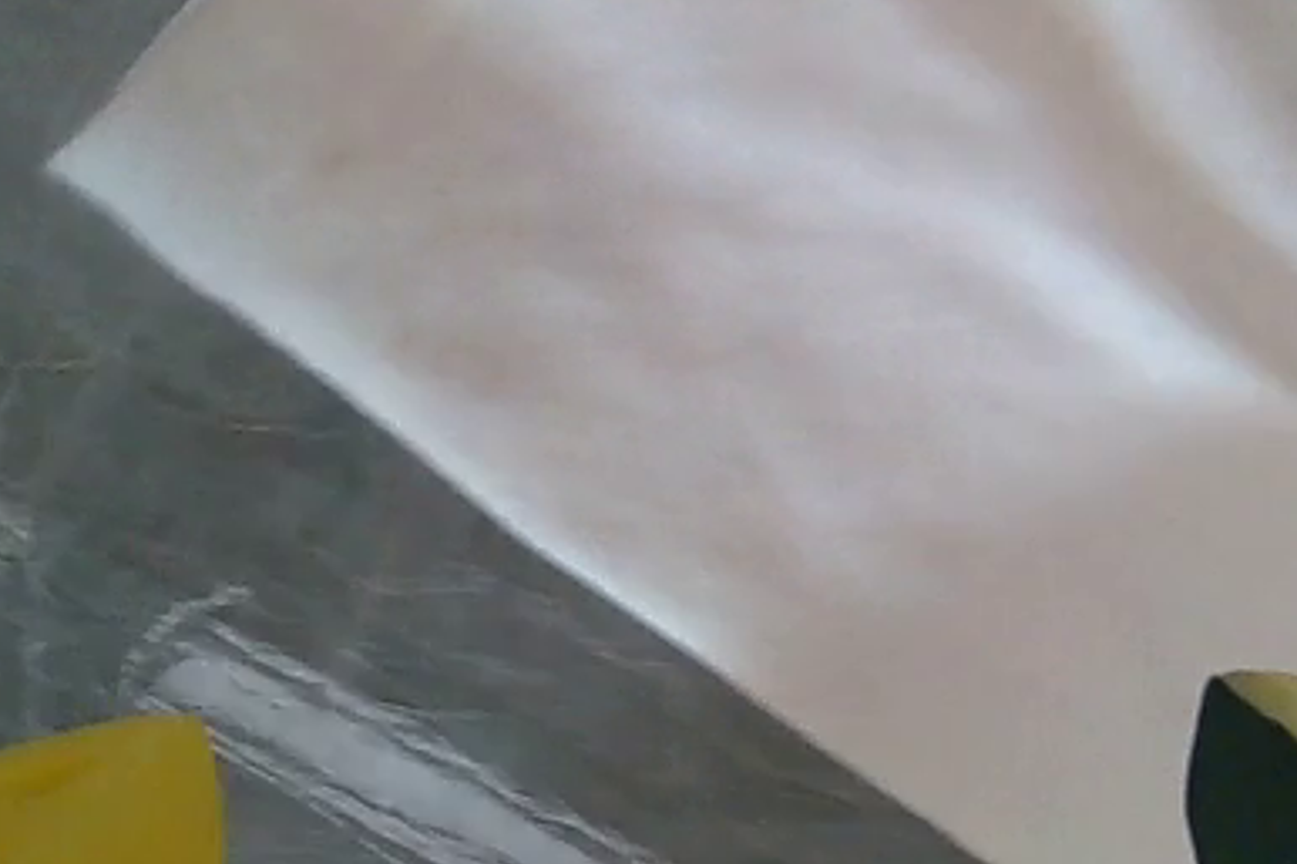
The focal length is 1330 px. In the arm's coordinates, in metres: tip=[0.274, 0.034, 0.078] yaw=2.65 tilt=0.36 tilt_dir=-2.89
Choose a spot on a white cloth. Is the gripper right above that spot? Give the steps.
White cloth: pixel (851, 186)
Going straight down, the gripper lands at: (545, 421)
Error right in the picture ≈ 0.040 m
Error up in the picture ≈ 0.027 m
Picture right, in the arm's axes = (cos(yaw), sin(yaw)) = (cos(2.65), sin(2.65)) = (-0.882, 0.472)
Picture up, in the arm's axes = (-sin(yaw), cos(yaw)) = (-0.472, -0.882)
Move = error right · picture right + error up · picture up = 0.040 · (-0.882, 0.472) + 0.027 · (-0.472, -0.882) = (-0.048, -0.005) m
New position = tip + move = (0.274, 0.034) + (-0.048, -0.005) = (0.226, 0.029) m
Distance to move = √((-0.048)² + (-0.005)²) = 0.048 m
Lined up (within 0.02 m)? 0.048 ≥ 0.02, so no
